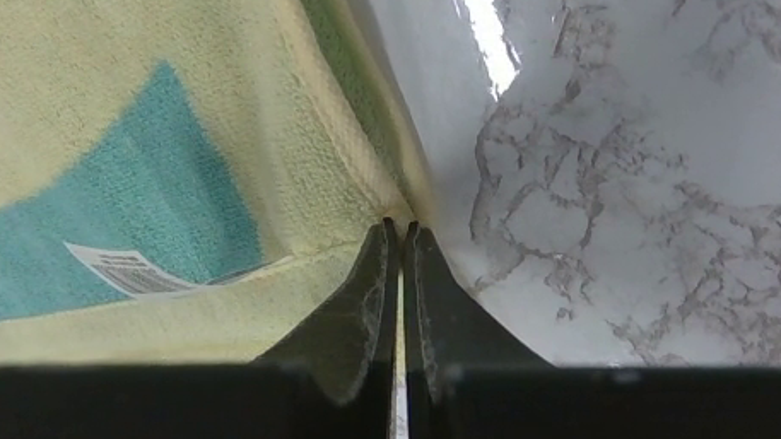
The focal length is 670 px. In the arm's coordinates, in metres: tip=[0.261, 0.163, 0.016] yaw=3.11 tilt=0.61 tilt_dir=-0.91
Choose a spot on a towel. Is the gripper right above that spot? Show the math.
Towel: at (139, 144)
Spot straight below the gripper: (414, 230)
Error right in the image ≈ -0.075 m
Error up in the image ≈ 0.012 m
Image right, in the arm's axes = (cos(yaw), sin(yaw)) = (cos(3.11), sin(3.11)) = (-1.000, 0.032)
Image up, in the arm's axes = (-sin(yaw), cos(yaw)) = (-0.032, -1.000)
Move = error right × image right + error up × image up = -0.075 × (-1.000, 0.032) + 0.012 × (-0.032, -1.000) = (0.075, -0.014) m
Goal = tip + move = (0.261, 0.163) + (0.075, -0.014) = (0.336, 0.149) m
Length of the move = √(0.075² + (-0.014)²) = 0.076 m
Lined up (within 0.02 m)? 0.076 ≥ 0.02, so no
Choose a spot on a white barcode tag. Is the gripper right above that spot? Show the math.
White barcode tag: at (129, 272)
Spot straight below the gripper: (414, 230)
Error right in the image ≈ -0.090 m
Error up in the image ≈ -0.033 m
Image right, in the arm's axes = (cos(yaw), sin(yaw)) = (cos(3.11), sin(3.11)) = (-1.000, 0.032)
Image up, in the arm's axes = (-sin(yaw), cos(yaw)) = (-0.032, -1.000)
Move = error right × image right + error up × image up = -0.090 × (-1.000, 0.032) + (-0.033) × (-0.032, -1.000) = (0.091, 0.030) m
Goal = tip + move = (0.261, 0.163) + (0.091, 0.030) = (0.352, 0.193) m
Length of the move = √(0.091² + 0.030²) = 0.096 m
Lined up (within 0.02 m)? 0.096 ≥ 0.02, so no
